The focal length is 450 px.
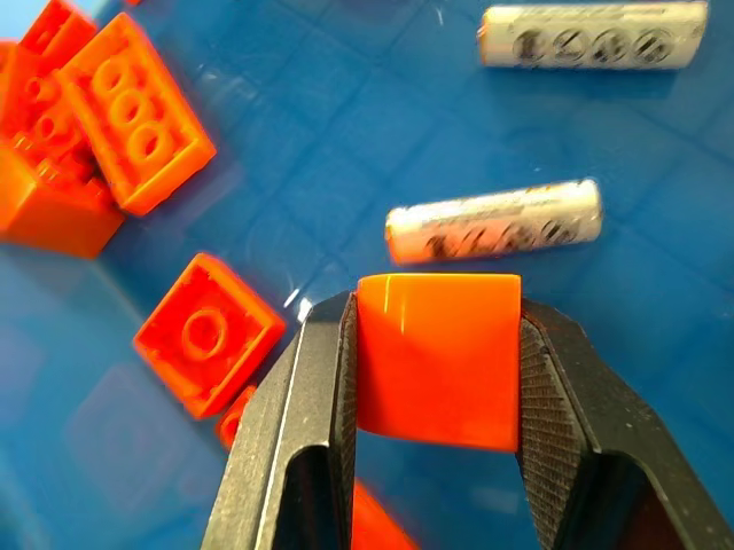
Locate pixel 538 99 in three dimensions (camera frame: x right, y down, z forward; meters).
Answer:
(0.046, -0.046, 0.118)

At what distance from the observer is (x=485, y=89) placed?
123 mm

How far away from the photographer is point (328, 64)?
0.454 feet

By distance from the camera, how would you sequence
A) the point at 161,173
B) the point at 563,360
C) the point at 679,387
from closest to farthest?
the point at 563,360 < the point at 679,387 < the point at 161,173

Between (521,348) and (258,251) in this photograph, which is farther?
(258,251)

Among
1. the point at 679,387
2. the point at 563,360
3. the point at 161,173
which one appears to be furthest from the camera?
the point at 161,173

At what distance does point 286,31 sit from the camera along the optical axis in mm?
145

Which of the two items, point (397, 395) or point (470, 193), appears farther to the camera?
point (470, 193)

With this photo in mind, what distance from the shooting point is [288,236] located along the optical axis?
131mm

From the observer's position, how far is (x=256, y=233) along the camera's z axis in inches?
5.26

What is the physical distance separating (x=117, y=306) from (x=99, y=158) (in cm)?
4.5

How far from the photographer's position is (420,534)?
3.99 inches

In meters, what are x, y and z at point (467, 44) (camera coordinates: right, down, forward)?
(0.030, -0.065, 0.126)

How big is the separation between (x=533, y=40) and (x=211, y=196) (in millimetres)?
100

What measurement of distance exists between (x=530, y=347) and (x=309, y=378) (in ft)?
0.12

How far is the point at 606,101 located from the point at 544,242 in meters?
0.04

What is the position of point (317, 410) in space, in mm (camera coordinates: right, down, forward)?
(-6, 19, 64)

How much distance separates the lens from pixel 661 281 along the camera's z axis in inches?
4.03

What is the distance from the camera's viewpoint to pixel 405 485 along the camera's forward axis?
105 millimetres

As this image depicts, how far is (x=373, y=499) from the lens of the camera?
0.11 meters

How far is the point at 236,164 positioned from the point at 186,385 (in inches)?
2.66

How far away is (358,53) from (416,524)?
0.13m

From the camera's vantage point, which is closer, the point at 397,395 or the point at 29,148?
the point at 397,395
